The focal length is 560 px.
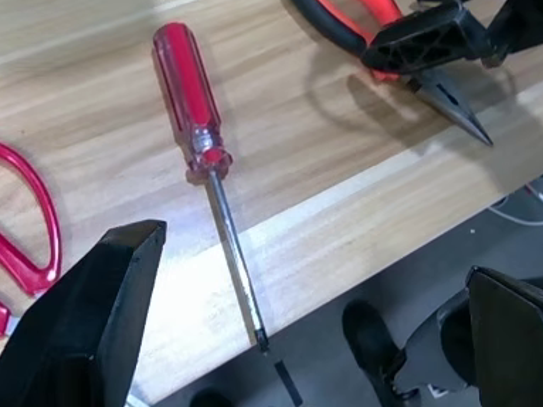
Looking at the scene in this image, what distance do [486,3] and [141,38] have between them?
0.791 ft

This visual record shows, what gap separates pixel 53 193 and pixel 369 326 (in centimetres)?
71.2

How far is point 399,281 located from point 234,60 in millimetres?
722

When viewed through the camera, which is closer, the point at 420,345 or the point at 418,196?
the point at 418,196

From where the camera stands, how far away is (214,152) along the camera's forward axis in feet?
0.977

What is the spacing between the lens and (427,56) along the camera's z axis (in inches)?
12.29

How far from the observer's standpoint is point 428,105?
13.75 inches

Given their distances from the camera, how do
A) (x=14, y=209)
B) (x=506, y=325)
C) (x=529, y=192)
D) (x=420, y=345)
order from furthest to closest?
(x=529, y=192) → (x=420, y=345) → (x=14, y=209) → (x=506, y=325)

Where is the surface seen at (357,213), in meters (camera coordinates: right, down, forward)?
(0.048, 0.006, 0.312)

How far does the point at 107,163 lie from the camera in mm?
300

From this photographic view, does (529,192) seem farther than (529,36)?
Yes

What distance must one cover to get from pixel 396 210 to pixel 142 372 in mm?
161

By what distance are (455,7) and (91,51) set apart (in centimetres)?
19.9

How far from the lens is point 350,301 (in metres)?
0.938

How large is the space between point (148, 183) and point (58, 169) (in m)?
0.046

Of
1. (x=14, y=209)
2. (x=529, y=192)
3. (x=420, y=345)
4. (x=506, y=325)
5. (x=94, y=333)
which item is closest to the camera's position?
(x=94, y=333)

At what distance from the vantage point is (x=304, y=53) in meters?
0.348

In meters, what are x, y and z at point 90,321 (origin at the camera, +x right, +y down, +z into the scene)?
(-0.028, 0.018, 0.085)

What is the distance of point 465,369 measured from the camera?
646 mm

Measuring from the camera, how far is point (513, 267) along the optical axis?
3.369ft

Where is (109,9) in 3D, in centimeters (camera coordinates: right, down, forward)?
(-9.5, -11.4, 33.8)

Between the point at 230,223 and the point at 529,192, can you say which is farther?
the point at 529,192

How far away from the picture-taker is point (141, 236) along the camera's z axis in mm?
112
